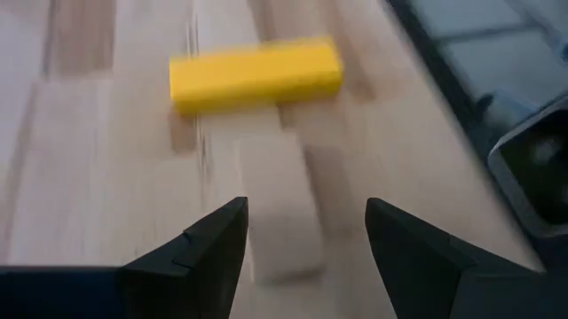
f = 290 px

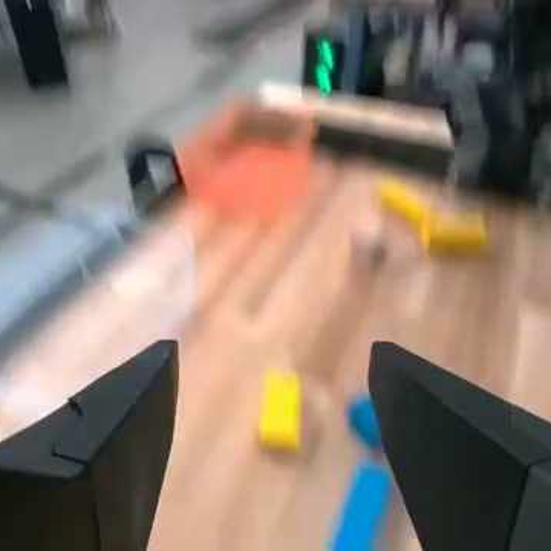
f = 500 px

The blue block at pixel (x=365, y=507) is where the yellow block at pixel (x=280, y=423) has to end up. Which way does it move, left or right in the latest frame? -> Right
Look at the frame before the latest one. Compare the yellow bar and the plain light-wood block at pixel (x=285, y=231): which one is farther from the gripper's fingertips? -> The yellow bar
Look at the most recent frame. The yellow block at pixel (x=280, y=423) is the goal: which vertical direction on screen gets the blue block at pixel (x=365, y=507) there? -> Up
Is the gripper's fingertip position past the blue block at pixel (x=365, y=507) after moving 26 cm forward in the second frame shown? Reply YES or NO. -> YES
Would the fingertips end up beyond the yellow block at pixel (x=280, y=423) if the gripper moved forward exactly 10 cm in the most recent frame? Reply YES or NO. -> NO
